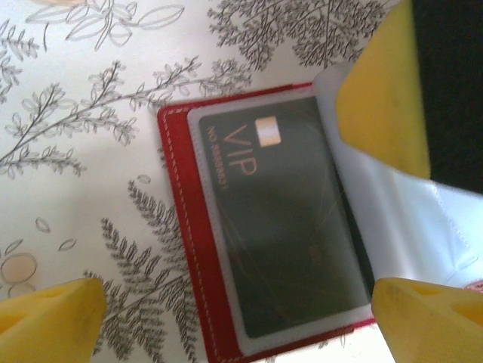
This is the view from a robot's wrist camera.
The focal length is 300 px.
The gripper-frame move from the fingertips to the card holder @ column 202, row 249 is 1.8 centimetres to the left, 0.0 centimetres up and 2.0 centimetres forward.
